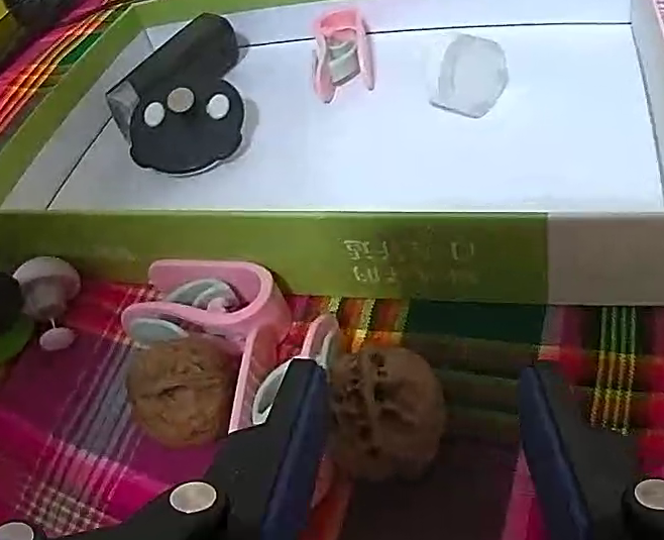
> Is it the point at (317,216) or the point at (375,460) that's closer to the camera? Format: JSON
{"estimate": "point at (375,460)"}
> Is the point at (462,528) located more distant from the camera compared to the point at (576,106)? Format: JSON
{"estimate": false}
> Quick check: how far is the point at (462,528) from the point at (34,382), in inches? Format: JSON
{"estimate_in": 5.6}
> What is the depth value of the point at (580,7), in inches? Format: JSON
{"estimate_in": 8.9}
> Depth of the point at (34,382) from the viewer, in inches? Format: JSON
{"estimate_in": 7.5}
